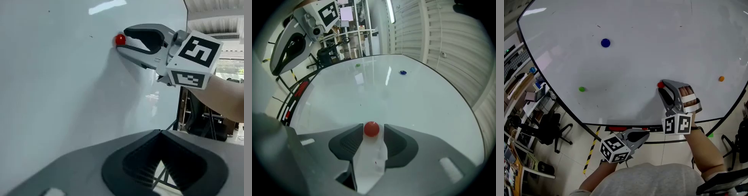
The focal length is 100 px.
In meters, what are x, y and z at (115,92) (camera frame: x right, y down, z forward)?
(-0.014, -0.013, 0.249)

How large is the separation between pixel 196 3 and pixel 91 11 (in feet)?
8.79

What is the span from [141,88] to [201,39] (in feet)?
0.73

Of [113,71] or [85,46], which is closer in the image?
[85,46]

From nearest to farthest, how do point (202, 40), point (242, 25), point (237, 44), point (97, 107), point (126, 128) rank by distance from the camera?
point (202, 40)
point (97, 107)
point (126, 128)
point (242, 25)
point (237, 44)

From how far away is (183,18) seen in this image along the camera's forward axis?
0.48 metres

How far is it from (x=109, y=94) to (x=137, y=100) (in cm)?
10.3

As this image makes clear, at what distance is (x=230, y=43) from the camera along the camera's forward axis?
1807 mm

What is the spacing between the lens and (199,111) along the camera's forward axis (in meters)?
1.09

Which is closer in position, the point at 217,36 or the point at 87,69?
the point at 87,69

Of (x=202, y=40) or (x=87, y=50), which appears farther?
(x=87, y=50)

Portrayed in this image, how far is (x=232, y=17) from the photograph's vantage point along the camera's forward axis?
2.984 feet

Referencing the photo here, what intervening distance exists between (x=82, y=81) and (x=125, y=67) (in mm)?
110

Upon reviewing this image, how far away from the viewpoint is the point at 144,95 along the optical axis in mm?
336

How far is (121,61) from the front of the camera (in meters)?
0.24

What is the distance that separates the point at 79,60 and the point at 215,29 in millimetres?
3815

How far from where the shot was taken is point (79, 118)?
0.658ft

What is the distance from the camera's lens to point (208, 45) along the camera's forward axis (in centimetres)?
10.1

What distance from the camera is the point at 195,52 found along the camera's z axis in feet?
0.36

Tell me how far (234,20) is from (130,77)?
3.37 metres

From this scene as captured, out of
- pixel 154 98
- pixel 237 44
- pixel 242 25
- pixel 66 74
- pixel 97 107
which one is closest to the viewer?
pixel 66 74

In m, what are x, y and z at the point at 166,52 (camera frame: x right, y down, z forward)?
(0.078, -0.085, 0.164)

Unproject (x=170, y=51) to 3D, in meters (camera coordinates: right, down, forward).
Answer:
(0.080, -0.081, 0.151)
